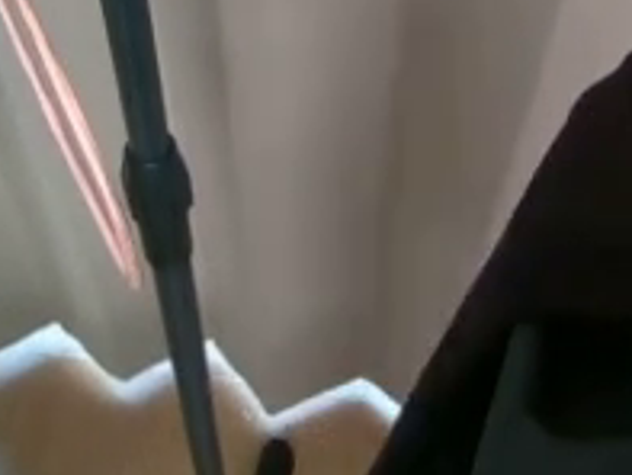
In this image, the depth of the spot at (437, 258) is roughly 1006 mm.
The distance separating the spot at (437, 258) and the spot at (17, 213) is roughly 392 mm.
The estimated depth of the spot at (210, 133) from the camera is 914 mm.
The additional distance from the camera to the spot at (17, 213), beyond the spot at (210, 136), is 146 mm.
